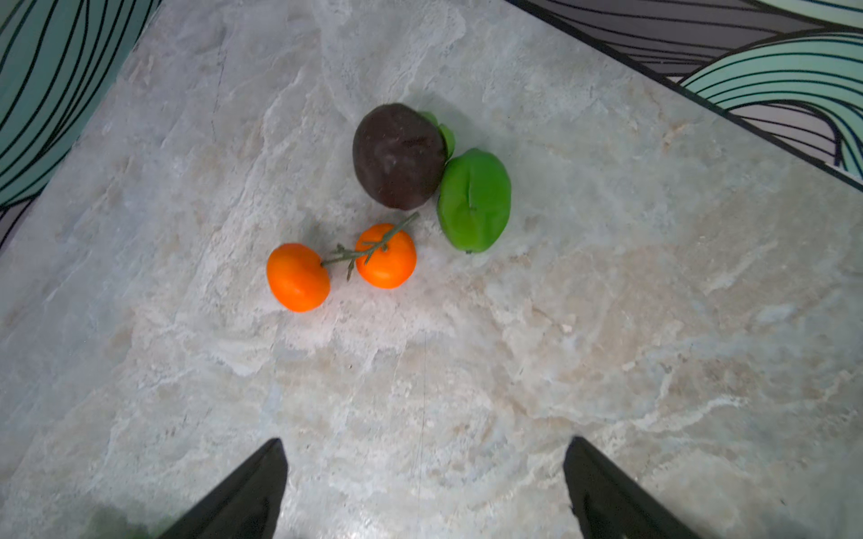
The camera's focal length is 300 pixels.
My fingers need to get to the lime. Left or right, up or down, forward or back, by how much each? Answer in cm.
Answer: Right 3.3 cm, up 4.3 cm, forward 12.8 cm
